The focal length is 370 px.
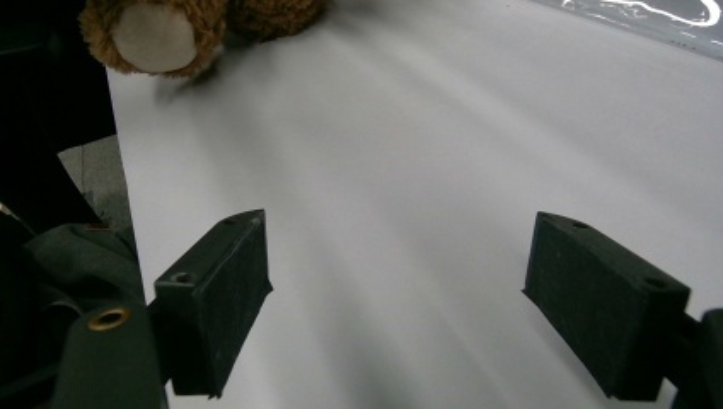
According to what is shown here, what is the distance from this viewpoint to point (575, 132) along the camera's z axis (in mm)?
181

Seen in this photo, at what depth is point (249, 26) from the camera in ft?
0.973

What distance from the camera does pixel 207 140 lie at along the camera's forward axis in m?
0.236

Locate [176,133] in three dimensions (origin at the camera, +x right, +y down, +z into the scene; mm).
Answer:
(-124, -47, 247)

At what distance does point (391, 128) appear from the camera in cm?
21.0

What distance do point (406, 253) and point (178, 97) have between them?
222mm

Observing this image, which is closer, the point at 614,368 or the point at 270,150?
the point at 614,368

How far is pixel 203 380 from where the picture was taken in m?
0.069

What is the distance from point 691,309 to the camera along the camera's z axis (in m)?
0.113

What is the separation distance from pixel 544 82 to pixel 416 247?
0.128 metres

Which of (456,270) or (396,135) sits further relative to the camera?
(396,135)

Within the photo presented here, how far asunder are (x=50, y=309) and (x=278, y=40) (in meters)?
0.259

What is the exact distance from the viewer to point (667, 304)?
63mm

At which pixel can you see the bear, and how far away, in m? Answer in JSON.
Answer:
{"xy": [157, 33], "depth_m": 0.227}

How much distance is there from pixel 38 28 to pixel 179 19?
0.233m

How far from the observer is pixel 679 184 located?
0.151 m

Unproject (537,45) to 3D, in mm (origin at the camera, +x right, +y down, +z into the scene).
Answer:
(111, -100, 231)

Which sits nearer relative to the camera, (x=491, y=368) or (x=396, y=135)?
(x=491, y=368)
